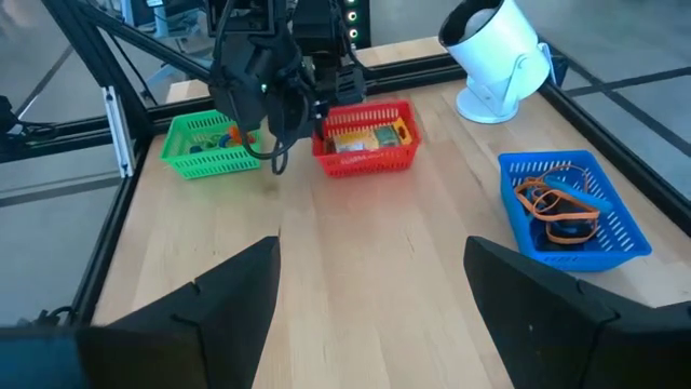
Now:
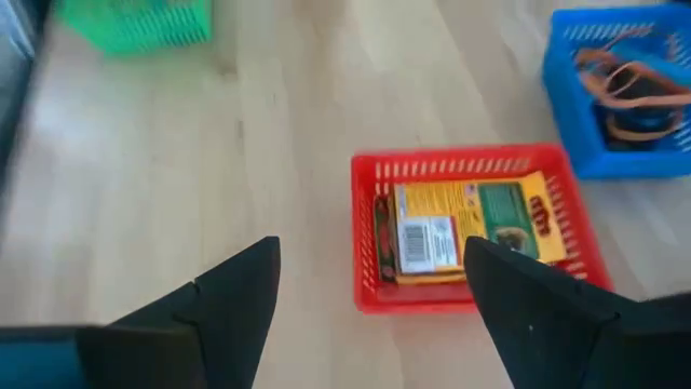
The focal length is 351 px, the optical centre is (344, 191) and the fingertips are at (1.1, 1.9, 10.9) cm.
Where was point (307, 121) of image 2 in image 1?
[327, 227]
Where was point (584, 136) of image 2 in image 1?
[524, 240]
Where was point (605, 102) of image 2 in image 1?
[538, 216]
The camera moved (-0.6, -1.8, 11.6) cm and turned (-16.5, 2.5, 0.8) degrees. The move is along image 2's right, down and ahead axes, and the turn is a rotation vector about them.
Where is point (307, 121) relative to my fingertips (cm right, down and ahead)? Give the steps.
In image 1: (327, 227)
Lens distortion: small
With the camera's turn undone = (327, 227) rotated by (16.5, -2.5, -0.8) degrees = (311, 125)
Parallax in x = 311 - 307 = 4 px, too small to triangulate
Estimated depth ~ 34.7 cm
Right of the camera = (x - centre x) * depth / focal length = (307 - 344) * 34.7 / 351 = -3.7 cm
Down from the camera = (y - centre y) * depth / focal length = (121 - 191) * 34.7 / 351 = -6.9 cm
From the fingertips = (right, down, depth) - fingertips = (-3.7, -6.9, 34.7) - (1.1, 1.9, 10.9) = (-4.8, -8.8, 23.8) cm
Between the fingers? no
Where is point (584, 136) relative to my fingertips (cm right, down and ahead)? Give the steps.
In image 1: (524, 240)
Lens distortion: small
With the camera's turn undone = (524, 240) rotated by (16.5, -2.5, -0.8) degrees = (505, 136)
Parallax in x = 505 - 584 = -79 px
Pixels from centre = 505 - 344 = 161 px
Depth = (focal length * move right - pixels from centre * move ahead) / parallax = (351 * (-0.6) - 161 * 11.6) / (-79) = (-210.6 - 1867.6) / (-79) = -2078.2 / (-79) = 26.3 cm
Right of the camera ~ 18.2 cm
Down from the camera ~ -4.2 cm
From the fingertips = (right, down, depth) - fingertips = (18.2, -4.2, 26.3) - (1.1, 1.9, 10.9) = (17.1, -6.1, 15.4) cm
Between the fingers? no
